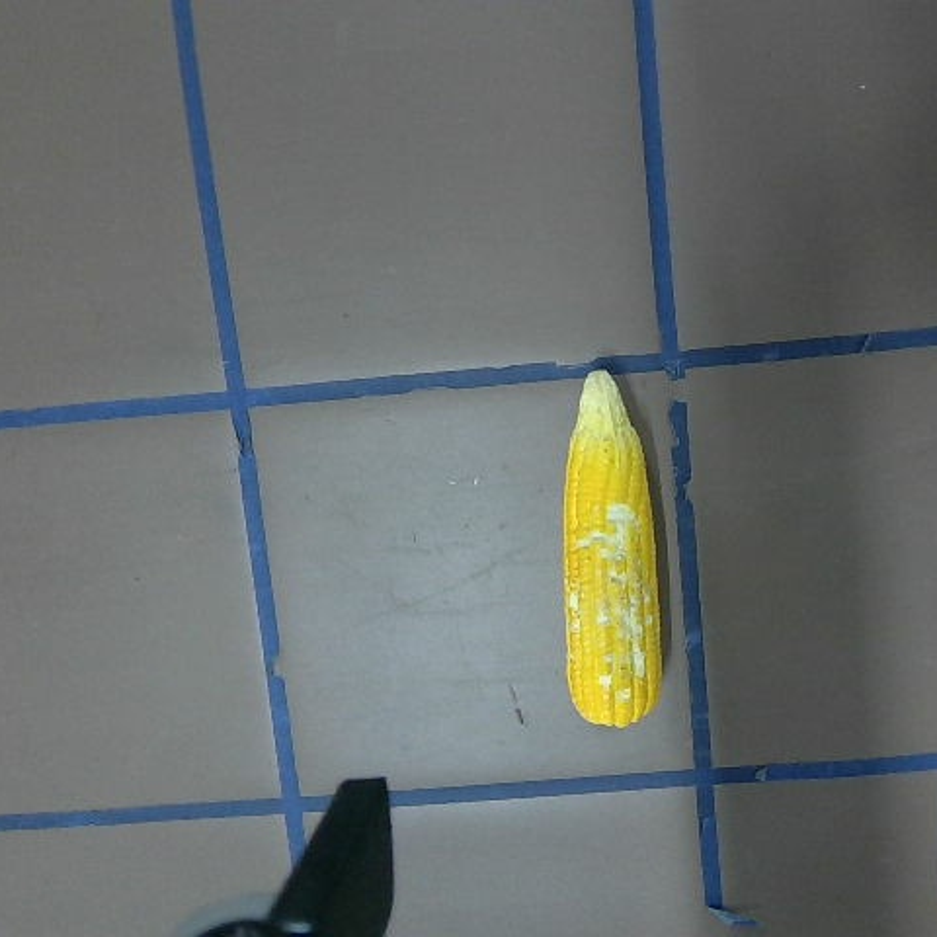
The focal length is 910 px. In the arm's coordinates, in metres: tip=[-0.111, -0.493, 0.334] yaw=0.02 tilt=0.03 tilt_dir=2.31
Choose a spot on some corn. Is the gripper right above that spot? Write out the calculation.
Corn: at (608, 512)
Spot straight below the gripper: (631, 536)
Error right in the image ≈ -0.012 m
Error up in the image ≈ 0.012 m
Image right, in the arm's axes = (cos(yaw), sin(yaw)) = (cos(0.02), sin(0.02)) = (1.000, 0.020)
Image up, in the arm's axes = (-sin(yaw), cos(yaw)) = (-0.020, 1.000)
Move = error right * image right + error up * image up = -0.012 * (1.000, 0.020) + 0.012 * (-0.020, 1.000) = (-0.012, 0.012) m
New position = tip + move = (-0.111, -0.493) + (-0.012, 0.012) = (-0.123, -0.481) m
Length of the move = sqrt((-0.012)^2 + 0.012^2) = 0.017 m
Lined up (within 0.02 m)? 0.017 < 0.02, so yes
